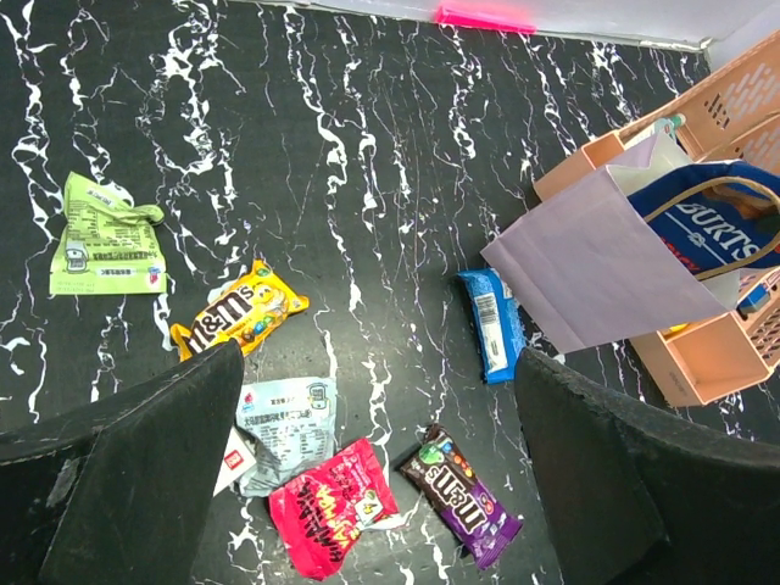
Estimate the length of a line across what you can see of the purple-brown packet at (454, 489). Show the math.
True size ~ 12.1 cm
Endpoints: (420, 449), (503, 548)
Size in the image = sqrt((503 - 420)**2 + (548 - 449)**2) = 129 px
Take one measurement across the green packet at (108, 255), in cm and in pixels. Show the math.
True size ~ 9.2 cm
Endpoints: (108, 188), (108, 294)
Size in the image = 294 - 188 = 106 px
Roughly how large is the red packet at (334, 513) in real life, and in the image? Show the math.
True size ~ 10.0 cm
Endpoints: (285, 543), (385, 483)
Size in the image = sqrt((385 - 285)**2 + (543 - 483)**2) = 117 px
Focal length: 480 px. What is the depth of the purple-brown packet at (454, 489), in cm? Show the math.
Depth = focal length * true size / size in the image = 480 * 12.1 / 129 = 45.0 cm
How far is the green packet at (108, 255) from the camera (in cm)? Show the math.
Depth = focal length * true size / size in the image = 480 * 9.2 / 106 = 41.7 cm
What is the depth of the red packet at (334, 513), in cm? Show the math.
Depth = focal length * true size / size in the image = 480 * 10.0 / 117 = 41.0 cm
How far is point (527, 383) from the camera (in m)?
0.134
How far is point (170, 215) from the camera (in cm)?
44.1
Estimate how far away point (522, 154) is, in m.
0.612
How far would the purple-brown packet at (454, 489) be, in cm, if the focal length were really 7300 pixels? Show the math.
Depth = focal length * true size / size in the image = 7300 * 12.1 / 129 = 684.7 cm
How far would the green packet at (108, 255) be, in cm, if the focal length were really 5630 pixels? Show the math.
Depth = focal length * true size / size in the image = 5630 * 9.2 / 106 = 488.6 cm
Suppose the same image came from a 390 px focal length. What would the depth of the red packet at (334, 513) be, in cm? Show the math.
Depth = focal length * true size / size in the image = 390 * 10.0 / 117 = 33.3 cm
